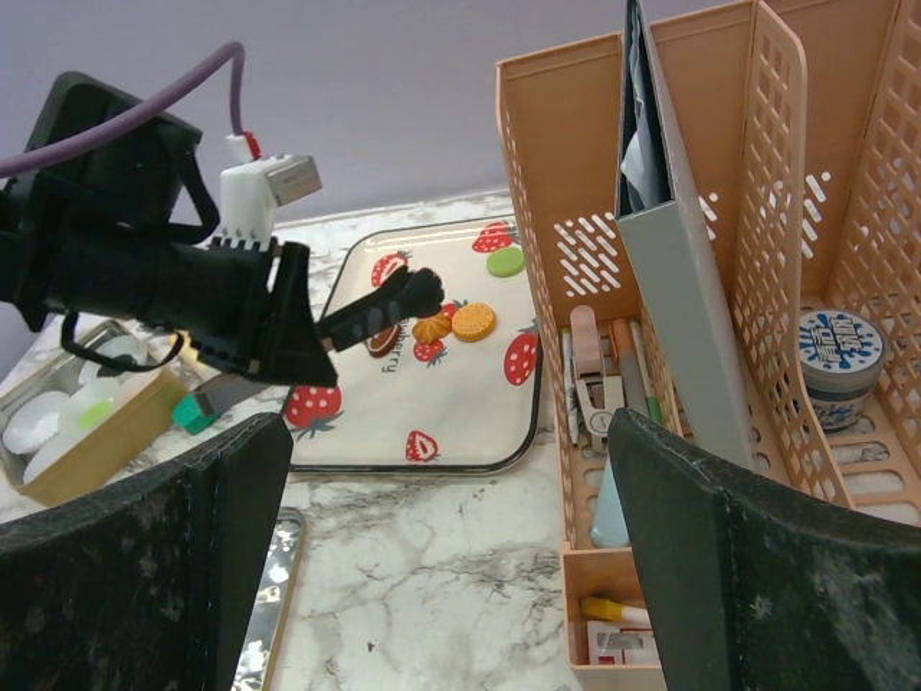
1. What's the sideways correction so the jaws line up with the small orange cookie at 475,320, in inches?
0.7 in right.
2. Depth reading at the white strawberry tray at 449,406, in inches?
21.3 in.
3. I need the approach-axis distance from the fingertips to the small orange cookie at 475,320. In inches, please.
12.8 in.
